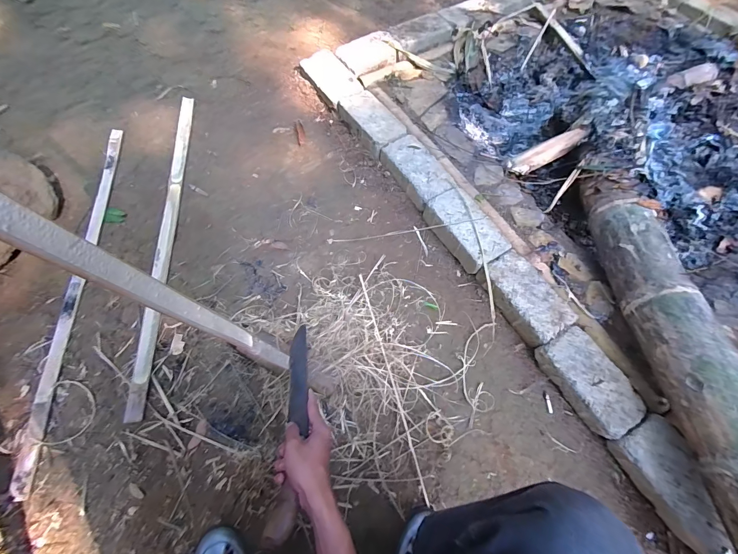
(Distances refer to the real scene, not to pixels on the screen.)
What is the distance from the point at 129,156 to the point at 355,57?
72.6cm

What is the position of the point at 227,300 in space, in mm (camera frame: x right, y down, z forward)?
(-329, 54, 779)

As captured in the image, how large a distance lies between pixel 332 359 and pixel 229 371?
0.723ft

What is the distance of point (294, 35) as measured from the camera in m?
1.174

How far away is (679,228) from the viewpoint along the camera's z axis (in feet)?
2.971

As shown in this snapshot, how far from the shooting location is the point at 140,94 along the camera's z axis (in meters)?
1.037

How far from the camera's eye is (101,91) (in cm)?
97.3

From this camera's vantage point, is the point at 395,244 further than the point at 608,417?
Yes

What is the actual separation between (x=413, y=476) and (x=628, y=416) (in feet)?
1.403

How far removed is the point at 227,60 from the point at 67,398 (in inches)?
41.17

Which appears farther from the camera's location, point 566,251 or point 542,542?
point 566,251

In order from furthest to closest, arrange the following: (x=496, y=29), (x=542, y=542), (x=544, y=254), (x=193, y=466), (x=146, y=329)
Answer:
1. (x=496, y=29)
2. (x=544, y=254)
3. (x=146, y=329)
4. (x=193, y=466)
5. (x=542, y=542)

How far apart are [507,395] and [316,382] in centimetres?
41.0

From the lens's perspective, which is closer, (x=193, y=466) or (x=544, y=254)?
(x=193, y=466)

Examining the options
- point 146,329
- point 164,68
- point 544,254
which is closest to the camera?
point 146,329

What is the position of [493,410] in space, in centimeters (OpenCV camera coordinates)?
(26.3, 28.3, 71.1)

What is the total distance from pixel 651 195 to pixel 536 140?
0.422 metres

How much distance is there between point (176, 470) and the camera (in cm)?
62.0

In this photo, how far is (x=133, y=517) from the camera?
58.9 cm

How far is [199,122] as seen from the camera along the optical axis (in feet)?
3.241

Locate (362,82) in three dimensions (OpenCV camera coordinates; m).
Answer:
(-0.021, -0.596, 1.033)

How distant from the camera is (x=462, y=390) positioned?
71.6cm

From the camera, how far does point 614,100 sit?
887mm
